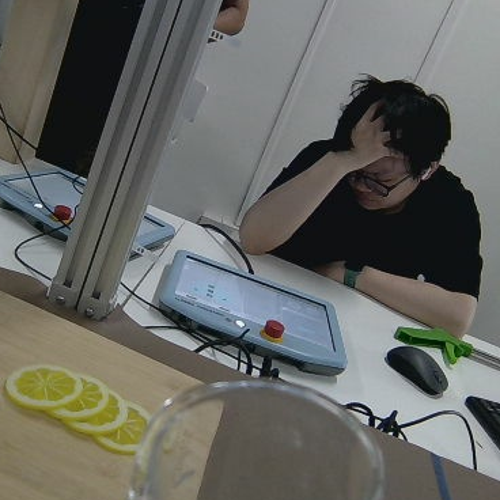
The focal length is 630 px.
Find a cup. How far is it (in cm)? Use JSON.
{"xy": [247, 459], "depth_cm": 20.1}
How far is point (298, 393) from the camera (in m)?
0.200
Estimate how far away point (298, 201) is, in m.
1.245
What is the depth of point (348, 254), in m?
1.353
